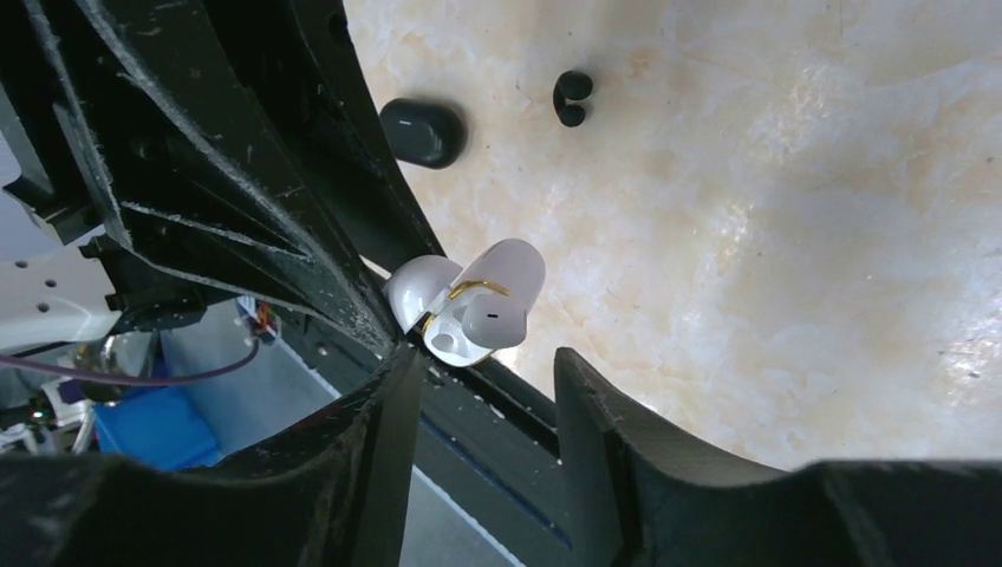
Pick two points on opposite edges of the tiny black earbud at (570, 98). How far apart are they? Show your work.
True span ≈ 2.6 cm
Edge pixels: (564, 124), (577, 71)
Apparent span = √((577 − 564)² + (124 − 71)²) = 55 px
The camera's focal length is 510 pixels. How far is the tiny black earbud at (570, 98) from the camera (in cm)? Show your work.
Depth = focal length × true span / apparent span = 510 × 2.6 / 55 = 24.1 cm
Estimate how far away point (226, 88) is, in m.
0.11
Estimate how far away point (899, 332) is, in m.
0.21
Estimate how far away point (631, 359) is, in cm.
29.3
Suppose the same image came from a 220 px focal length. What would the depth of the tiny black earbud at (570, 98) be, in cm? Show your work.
Depth = focal length × true span / apparent span = 220 × 2.6 / 55 = 10.4 cm
